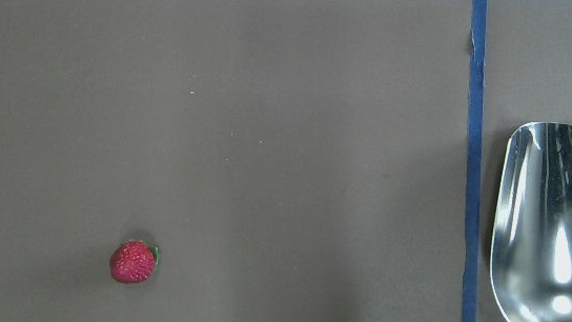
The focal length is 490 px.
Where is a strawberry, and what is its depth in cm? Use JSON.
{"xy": [134, 262], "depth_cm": 35.4}
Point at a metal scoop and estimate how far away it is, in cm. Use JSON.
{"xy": [564, 234], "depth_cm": 32.5}
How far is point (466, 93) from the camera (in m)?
0.353
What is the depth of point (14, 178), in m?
0.396
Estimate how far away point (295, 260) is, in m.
0.365
